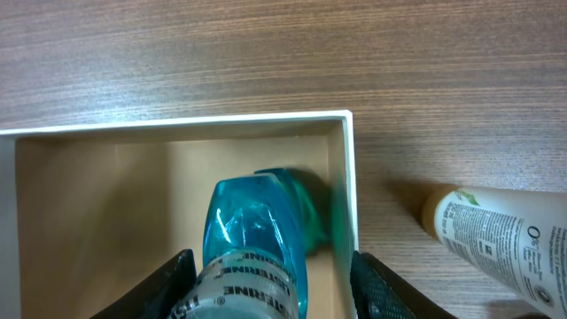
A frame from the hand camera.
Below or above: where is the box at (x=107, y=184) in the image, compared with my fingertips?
above
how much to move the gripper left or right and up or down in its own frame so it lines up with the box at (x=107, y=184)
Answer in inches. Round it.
left: 6 in, down: 2 in
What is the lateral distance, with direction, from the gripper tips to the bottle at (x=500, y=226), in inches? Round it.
right: 4 in
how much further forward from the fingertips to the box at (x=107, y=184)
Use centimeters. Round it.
13 cm
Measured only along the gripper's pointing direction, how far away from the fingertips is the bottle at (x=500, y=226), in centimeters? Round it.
4 cm
